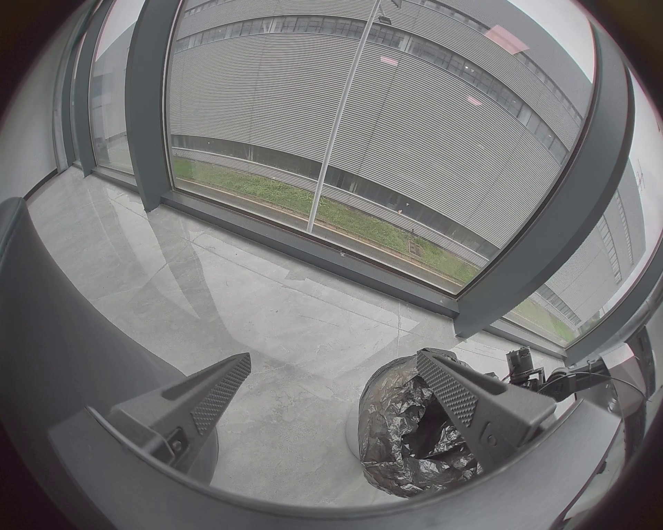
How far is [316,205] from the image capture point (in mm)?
556

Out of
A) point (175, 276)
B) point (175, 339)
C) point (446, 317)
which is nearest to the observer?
point (175, 339)

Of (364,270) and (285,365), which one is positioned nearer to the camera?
(285,365)

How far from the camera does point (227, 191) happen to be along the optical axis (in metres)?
0.603

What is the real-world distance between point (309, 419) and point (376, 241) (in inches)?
21.18

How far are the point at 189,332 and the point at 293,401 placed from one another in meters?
0.306

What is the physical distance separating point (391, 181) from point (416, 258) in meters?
0.283

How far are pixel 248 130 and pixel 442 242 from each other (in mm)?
702

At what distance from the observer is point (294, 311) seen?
1.609 ft

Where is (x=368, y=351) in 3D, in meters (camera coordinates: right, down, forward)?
(0.104, 0.236, 0.466)

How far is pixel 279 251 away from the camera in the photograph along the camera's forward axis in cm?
62.8

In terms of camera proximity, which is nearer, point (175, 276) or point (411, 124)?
point (411, 124)

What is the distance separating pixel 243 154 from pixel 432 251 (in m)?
0.707

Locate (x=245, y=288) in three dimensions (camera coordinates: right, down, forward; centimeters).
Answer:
(-25.3, 6.5, 49.3)

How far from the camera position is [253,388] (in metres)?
0.326

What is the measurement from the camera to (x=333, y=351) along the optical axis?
440 millimetres

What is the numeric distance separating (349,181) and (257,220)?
14.82 inches

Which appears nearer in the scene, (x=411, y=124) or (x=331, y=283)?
(x=411, y=124)

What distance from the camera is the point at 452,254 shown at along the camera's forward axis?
1.760 feet

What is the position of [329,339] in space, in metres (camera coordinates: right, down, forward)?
(-0.005, 0.197, 0.461)

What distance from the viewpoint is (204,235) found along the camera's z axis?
0.581m

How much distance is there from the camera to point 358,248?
0.631 metres

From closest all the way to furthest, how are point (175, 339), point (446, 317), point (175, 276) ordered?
1. point (175, 339)
2. point (175, 276)
3. point (446, 317)
